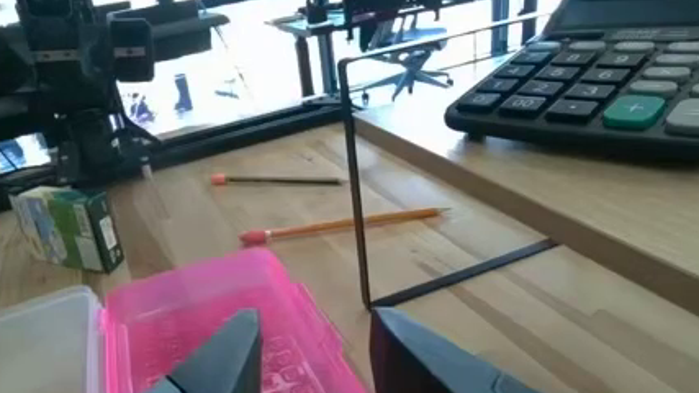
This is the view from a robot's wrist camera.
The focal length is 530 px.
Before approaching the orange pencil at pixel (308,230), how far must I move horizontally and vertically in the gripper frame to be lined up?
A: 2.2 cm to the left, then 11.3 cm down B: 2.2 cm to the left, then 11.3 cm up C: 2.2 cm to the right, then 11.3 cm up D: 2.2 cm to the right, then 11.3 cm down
D
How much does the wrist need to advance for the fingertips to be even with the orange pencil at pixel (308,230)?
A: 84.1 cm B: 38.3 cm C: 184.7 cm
B
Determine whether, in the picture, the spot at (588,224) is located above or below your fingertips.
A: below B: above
B
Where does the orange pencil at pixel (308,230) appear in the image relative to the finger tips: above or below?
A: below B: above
B
